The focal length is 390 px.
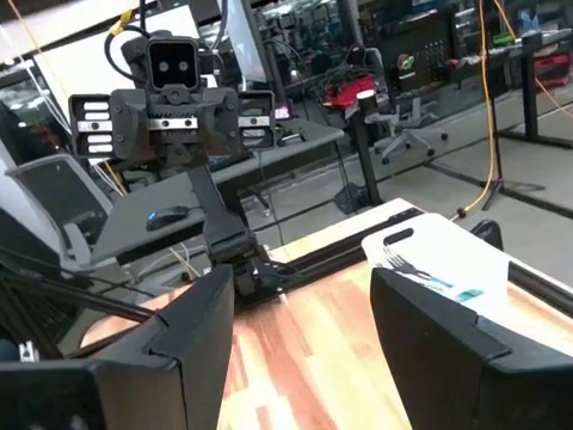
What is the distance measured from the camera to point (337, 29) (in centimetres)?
351.7

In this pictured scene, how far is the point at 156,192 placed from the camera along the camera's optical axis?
1419mm

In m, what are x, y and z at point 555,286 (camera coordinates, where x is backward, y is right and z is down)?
(-0.517, 0.356, 0.094)

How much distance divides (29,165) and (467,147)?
3317 mm

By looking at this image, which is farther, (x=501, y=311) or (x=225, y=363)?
(x=501, y=311)

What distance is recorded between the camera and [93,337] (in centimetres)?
76.8

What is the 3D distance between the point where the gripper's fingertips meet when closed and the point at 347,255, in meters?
0.663

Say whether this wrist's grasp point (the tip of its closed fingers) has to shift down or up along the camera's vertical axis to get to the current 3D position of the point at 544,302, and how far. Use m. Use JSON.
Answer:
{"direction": "down", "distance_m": 0.099}

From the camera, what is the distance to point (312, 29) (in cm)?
346.5

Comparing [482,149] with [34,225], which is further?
[482,149]

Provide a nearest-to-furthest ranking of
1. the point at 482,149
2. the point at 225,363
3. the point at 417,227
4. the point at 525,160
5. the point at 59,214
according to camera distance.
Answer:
the point at 225,363 < the point at 417,227 < the point at 59,214 < the point at 525,160 < the point at 482,149

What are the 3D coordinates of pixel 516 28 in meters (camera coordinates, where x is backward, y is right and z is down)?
(-3.098, 1.830, -1.491)

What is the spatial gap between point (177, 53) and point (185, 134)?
76 millimetres

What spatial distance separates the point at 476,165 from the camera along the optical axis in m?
3.061

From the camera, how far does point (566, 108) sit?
3.561m

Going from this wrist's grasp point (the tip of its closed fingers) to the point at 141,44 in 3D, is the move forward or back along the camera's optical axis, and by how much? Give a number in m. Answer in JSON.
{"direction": "forward", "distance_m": 0.283}

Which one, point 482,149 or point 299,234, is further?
point 482,149

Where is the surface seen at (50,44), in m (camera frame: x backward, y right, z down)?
(-2.847, -1.791, -1.291)

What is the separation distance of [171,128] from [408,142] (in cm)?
364.8

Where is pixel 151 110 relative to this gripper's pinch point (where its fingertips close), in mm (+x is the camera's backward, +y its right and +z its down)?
(-246, -134, -116)

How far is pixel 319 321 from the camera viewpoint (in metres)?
0.624

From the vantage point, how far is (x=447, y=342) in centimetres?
7.0

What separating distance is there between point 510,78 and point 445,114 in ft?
2.953

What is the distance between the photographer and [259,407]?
0.506 meters

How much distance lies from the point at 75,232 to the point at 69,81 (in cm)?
133.8

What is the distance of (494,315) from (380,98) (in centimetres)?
212.9

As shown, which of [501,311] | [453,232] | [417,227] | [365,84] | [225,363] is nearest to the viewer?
[225,363]
